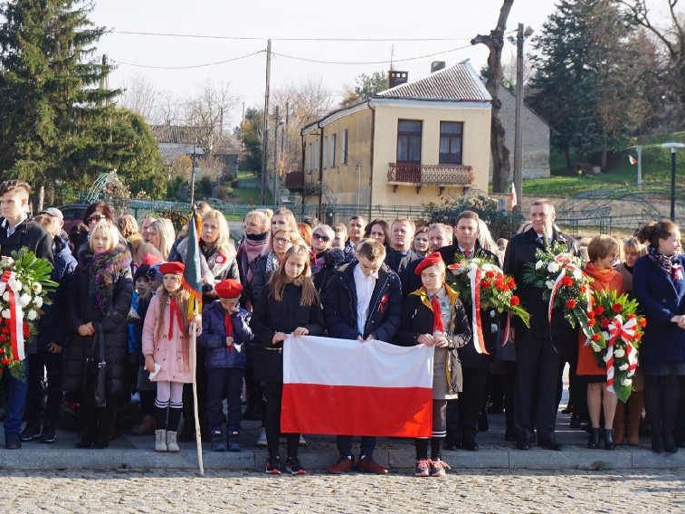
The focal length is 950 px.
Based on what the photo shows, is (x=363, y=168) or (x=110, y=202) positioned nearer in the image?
(x=110, y=202)

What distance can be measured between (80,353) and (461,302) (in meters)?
3.54

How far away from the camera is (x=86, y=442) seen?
8564mm

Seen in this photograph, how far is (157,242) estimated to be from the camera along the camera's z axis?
9829 mm

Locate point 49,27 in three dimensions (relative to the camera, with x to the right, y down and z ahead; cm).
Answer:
(-1332, -1043, 4307)

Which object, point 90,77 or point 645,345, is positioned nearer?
point 645,345

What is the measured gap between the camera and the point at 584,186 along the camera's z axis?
60.2 metres

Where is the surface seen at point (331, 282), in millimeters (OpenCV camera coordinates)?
(-99, 235, 8625)

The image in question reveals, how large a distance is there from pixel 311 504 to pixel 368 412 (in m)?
1.50

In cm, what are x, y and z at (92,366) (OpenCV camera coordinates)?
(-226, 99, 859)

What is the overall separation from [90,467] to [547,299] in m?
4.44

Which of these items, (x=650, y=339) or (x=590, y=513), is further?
(x=650, y=339)

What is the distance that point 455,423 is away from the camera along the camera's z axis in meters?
9.05

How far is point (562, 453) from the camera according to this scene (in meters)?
9.02

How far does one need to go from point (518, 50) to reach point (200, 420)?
822 inches

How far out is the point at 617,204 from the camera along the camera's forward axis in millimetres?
48681

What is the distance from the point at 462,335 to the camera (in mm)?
8671

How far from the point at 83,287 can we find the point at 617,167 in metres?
63.4

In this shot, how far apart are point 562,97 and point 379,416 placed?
210ft

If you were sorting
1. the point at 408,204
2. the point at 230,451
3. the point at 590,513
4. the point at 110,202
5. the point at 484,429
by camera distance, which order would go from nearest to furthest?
the point at 590,513 < the point at 230,451 < the point at 484,429 < the point at 110,202 < the point at 408,204

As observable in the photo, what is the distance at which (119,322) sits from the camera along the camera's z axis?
8.59m

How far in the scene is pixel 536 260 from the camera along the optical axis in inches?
361

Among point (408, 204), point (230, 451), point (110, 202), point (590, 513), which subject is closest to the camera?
point (590, 513)
